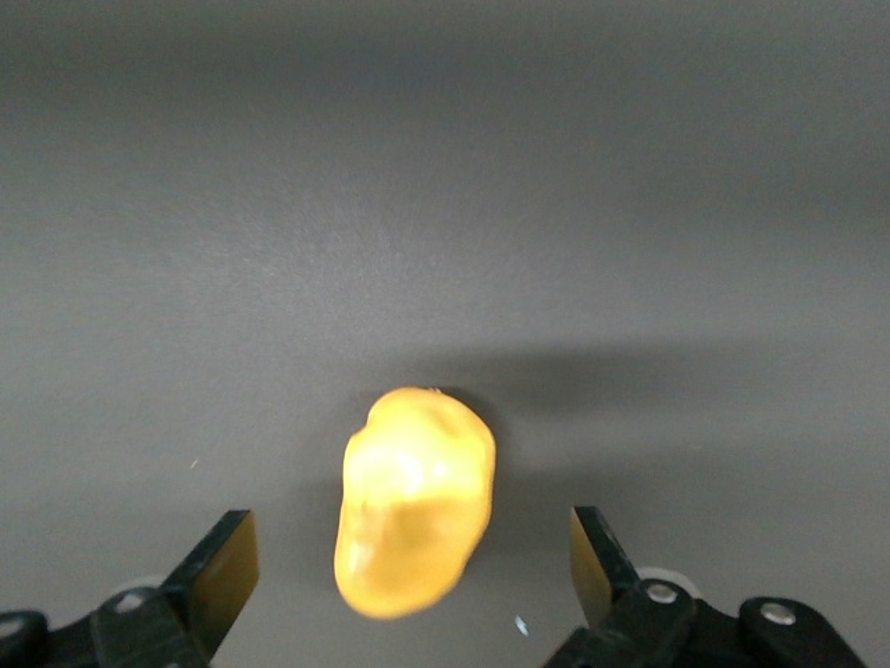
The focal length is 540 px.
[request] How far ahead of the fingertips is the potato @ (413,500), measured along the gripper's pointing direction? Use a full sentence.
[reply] The axial distance from the jaws to the potato @ (413,500) is 0.034 m.
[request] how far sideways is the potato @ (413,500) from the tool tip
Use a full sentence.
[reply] In the left-right direction, the potato @ (413,500) is displaced from the claw by 0.003 m left.
